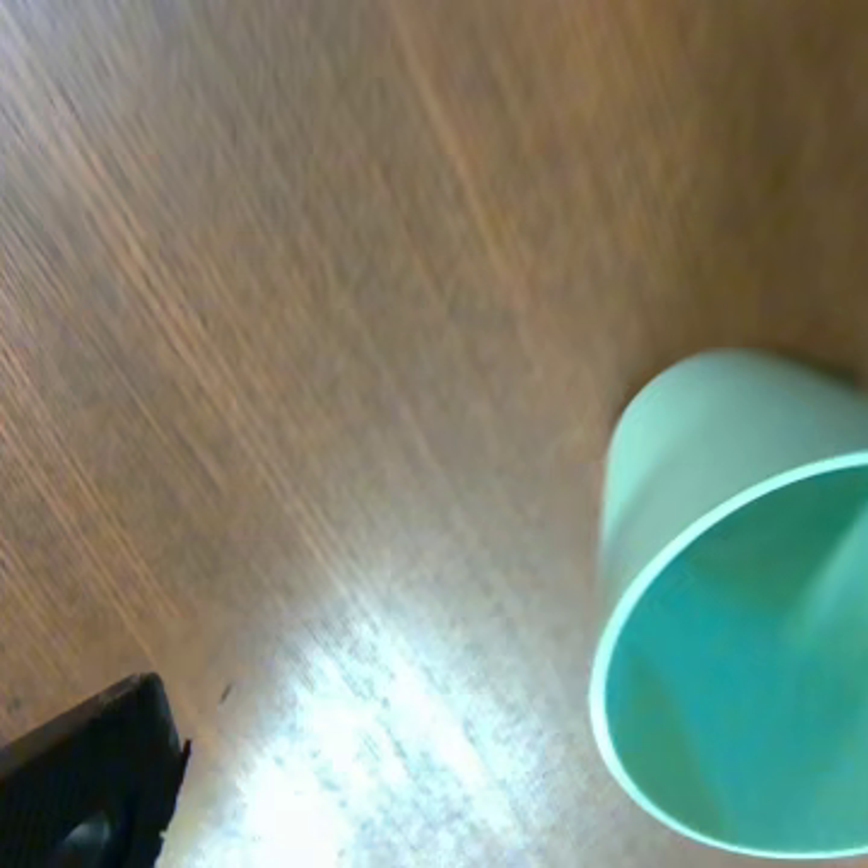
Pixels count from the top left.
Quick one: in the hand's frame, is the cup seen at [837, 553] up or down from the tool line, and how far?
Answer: Down by 0.031 meters
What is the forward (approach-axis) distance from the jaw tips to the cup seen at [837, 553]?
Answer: 0.078 meters
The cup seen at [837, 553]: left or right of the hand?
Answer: Right
